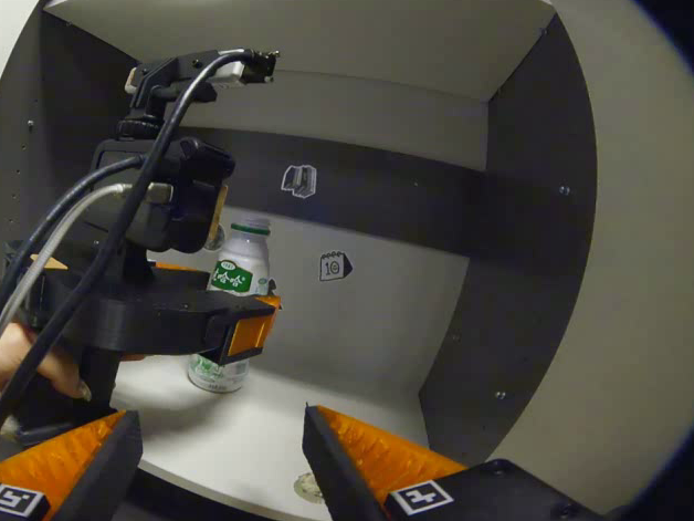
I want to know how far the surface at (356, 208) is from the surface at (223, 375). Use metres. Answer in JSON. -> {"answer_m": 0.253}
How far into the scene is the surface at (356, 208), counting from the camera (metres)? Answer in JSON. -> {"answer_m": 0.408}
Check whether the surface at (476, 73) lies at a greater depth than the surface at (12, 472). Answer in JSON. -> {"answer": true}
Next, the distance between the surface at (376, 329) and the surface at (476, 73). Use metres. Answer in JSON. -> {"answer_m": 0.357}
